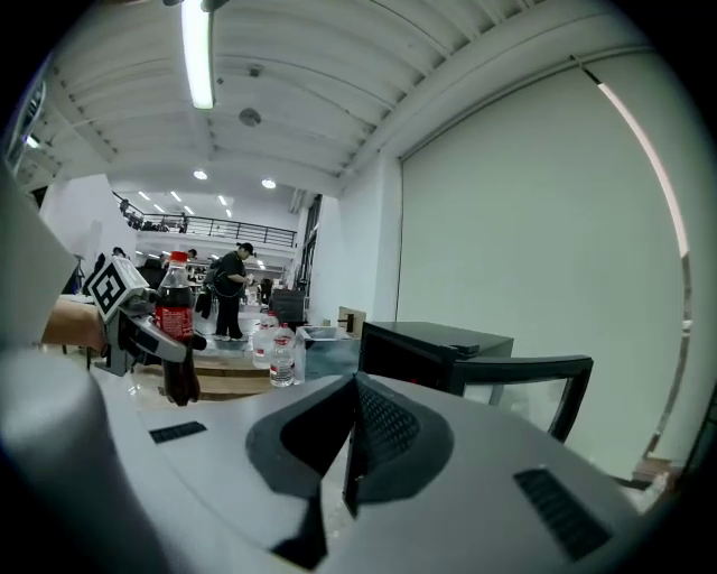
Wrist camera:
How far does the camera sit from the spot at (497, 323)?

The depth is 0.69 m.

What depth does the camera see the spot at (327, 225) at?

Roughly 2.56 m from the viewpoint.

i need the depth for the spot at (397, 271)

About 1.37 m from the camera.

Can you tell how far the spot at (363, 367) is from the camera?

Roughly 0.55 m.

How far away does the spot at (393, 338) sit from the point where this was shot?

Somewhere near 0.42 m.

